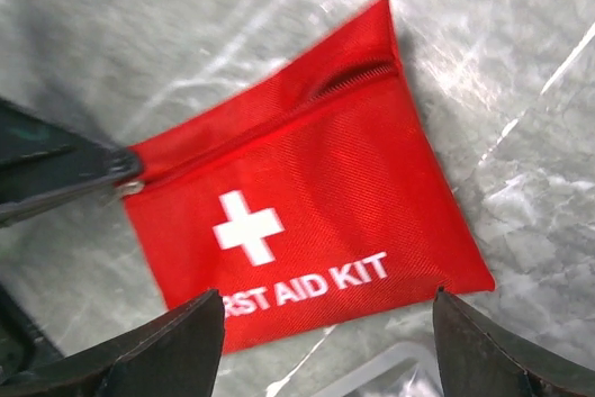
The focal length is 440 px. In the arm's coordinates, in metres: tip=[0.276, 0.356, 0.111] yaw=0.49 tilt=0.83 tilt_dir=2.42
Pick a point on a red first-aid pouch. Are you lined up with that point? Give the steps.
Red first-aid pouch: at (301, 200)
Spot straight below the gripper: (384, 270)
Offset right in the image ≈ -0.039 m
Offset up in the image ≈ 0.033 m
Image right, in the arm's axes = (cos(yaw), sin(yaw)) = (cos(0.49), sin(0.49)) = (0.882, 0.471)
Image up, in the arm's axes = (-sin(yaw), cos(yaw)) = (-0.471, 0.882)
Move = offset right × image right + offset up × image up = -0.039 × (0.882, 0.471) + 0.033 × (-0.471, 0.882) = (-0.050, 0.011) m
Target = tip + move = (0.276, 0.356) + (-0.050, 0.011) = (0.226, 0.367) m
Distance to move = √((-0.050)² + 0.011²) = 0.051 m
Lined up (within 0.02 m)? 0.051 ≥ 0.02, so no
